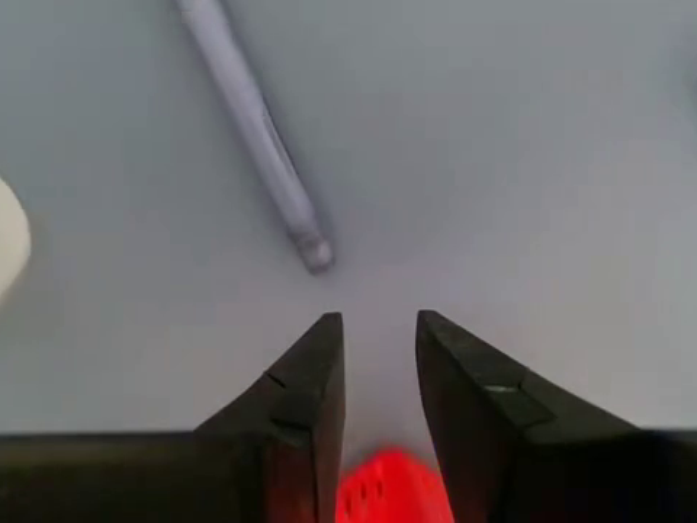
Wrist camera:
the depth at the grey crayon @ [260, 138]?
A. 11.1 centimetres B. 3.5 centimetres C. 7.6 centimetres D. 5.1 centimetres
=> A
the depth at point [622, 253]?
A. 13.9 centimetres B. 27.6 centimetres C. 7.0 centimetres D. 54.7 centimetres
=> A
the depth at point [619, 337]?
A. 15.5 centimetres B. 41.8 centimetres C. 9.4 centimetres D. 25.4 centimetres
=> A
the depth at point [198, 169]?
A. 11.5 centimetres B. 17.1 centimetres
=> A
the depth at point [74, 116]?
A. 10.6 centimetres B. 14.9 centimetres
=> A
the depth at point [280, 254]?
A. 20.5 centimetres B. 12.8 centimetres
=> B
